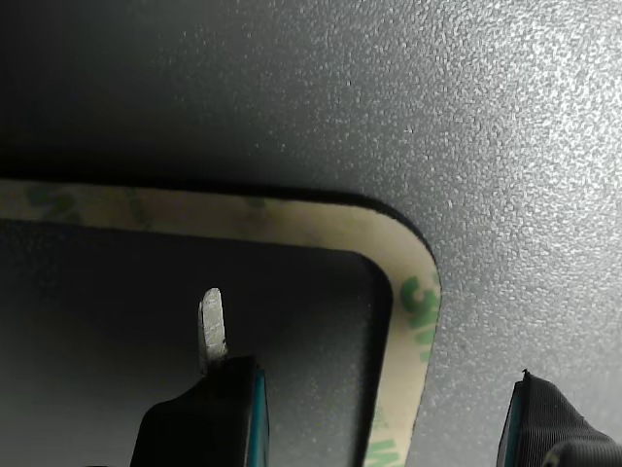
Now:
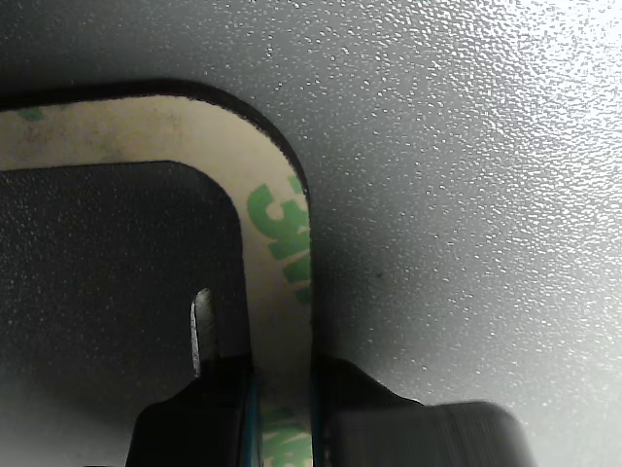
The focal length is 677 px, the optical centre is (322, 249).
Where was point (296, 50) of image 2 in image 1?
[441, 187]
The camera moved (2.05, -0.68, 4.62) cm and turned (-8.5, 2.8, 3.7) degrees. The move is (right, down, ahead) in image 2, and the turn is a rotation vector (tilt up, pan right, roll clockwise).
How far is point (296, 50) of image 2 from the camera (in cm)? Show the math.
In image 1: (441, 187)
Lens distortion: too large to triangulate
Depth by eye ≈ 9.1 cm
